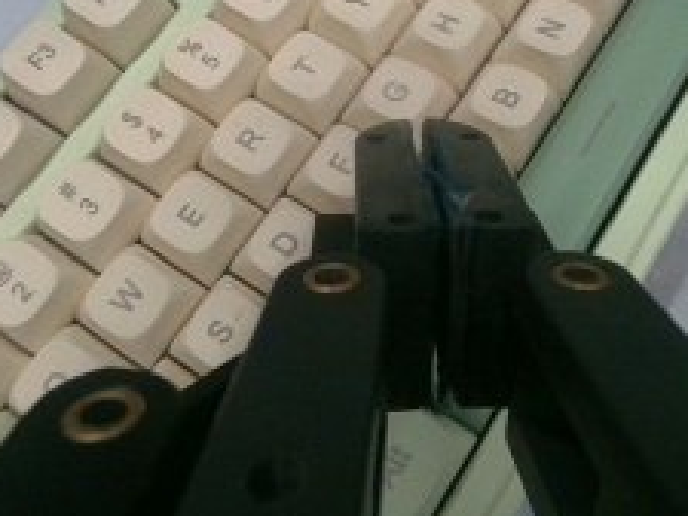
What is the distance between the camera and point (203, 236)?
Approx. 12.6 centimetres.
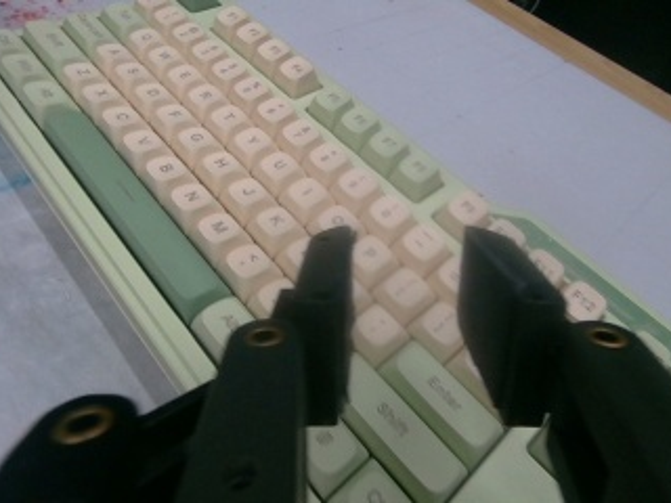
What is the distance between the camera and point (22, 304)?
Approx. 17.6 centimetres.
